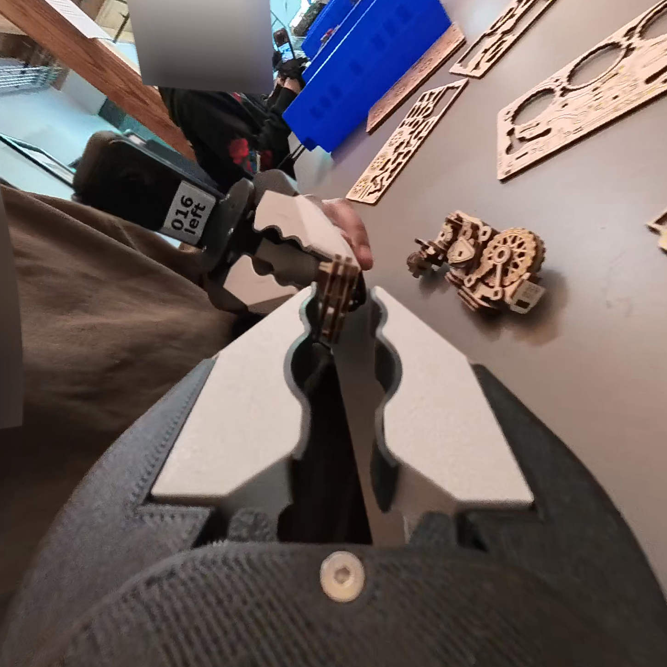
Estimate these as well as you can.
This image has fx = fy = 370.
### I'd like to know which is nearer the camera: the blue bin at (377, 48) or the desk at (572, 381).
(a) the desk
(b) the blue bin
(a)

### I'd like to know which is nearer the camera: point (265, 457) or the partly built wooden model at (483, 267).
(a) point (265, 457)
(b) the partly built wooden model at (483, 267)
(a)

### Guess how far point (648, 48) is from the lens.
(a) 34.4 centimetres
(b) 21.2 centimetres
(b)

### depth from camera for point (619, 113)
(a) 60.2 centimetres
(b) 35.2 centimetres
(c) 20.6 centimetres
(c)

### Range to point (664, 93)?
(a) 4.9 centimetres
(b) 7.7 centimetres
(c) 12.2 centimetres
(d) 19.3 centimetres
(d)

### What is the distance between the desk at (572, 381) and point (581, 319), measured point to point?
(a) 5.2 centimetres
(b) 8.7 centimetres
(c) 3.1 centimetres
(c)

